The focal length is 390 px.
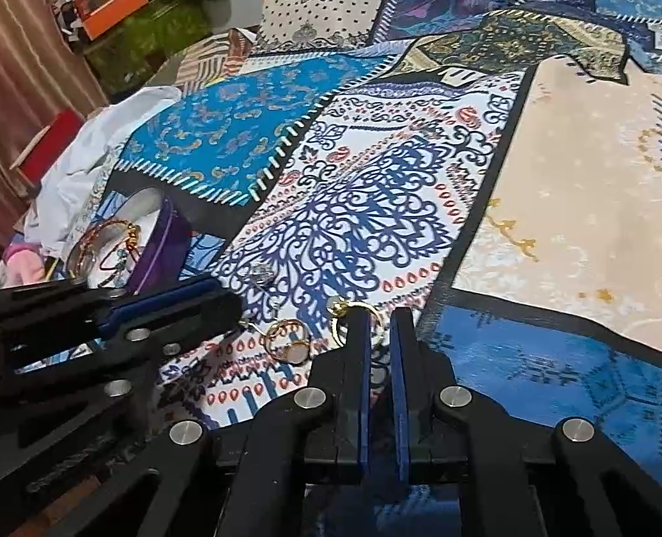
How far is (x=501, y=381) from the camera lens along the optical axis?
0.116 m

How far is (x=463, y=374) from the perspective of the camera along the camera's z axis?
0.406 ft

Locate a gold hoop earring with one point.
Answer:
[337,304]

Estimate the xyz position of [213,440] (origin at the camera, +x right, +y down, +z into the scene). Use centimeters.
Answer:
(-2.5, 3.6, 7.5)

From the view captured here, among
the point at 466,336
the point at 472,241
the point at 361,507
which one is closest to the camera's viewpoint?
the point at 361,507

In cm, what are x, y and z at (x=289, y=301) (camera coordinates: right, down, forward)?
(-1.8, 1.4, 16.7)

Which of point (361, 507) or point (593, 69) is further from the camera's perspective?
point (593, 69)

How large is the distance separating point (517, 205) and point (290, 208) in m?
0.148

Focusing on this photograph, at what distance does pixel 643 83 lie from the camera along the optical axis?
8.10 inches

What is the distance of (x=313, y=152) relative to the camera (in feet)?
0.919

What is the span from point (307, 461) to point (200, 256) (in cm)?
21.4

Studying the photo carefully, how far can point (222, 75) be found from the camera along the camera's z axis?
93.2cm

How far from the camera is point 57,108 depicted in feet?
4.562

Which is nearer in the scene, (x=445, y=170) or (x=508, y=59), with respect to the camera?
(x=445, y=170)

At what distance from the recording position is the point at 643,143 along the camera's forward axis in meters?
0.174

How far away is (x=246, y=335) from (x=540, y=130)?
182mm

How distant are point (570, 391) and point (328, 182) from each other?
0.652ft

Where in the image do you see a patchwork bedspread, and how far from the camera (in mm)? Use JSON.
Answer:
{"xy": [609, 197], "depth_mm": 155}

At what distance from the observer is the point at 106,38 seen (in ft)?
3.971
